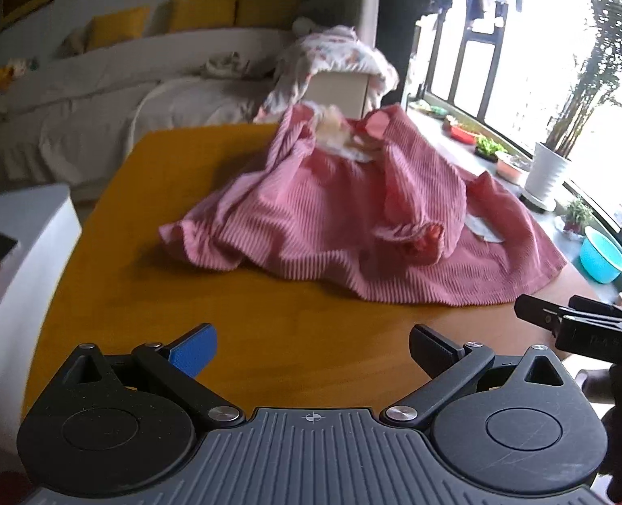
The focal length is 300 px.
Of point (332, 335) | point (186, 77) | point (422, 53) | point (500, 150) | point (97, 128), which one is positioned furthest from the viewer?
point (422, 53)

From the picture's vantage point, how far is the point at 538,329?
21.2 centimetres

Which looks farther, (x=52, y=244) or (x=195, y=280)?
(x=52, y=244)

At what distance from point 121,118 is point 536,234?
1249 mm

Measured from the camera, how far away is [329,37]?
0.875 metres

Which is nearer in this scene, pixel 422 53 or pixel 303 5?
pixel 303 5

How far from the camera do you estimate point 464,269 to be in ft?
0.849

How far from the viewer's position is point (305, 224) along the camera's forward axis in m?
0.283

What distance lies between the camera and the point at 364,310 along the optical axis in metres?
0.220

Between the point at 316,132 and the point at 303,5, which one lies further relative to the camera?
the point at 303,5

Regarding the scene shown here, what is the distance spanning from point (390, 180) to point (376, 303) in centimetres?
11.7

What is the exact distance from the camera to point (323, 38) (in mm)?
863

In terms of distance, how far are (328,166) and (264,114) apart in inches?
28.56

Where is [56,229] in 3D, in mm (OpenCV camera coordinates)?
(-543, -49, 473)

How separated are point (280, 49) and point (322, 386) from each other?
1.578 metres

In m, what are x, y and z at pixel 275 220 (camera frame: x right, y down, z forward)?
(-0.029, -0.027, 0.247)

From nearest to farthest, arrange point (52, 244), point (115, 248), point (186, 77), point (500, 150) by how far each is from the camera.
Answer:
point (115, 248) → point (52, 244) → point (186, 77) → point (500, 150)

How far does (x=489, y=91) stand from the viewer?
2385 mm

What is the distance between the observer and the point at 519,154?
6.679ft

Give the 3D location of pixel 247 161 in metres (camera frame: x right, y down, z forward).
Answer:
(-0.087, -0.124, 0.394)

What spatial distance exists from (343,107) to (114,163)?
89.1 centimetres

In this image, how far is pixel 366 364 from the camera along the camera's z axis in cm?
18.5

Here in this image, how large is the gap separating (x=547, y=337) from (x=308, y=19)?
1612 mm
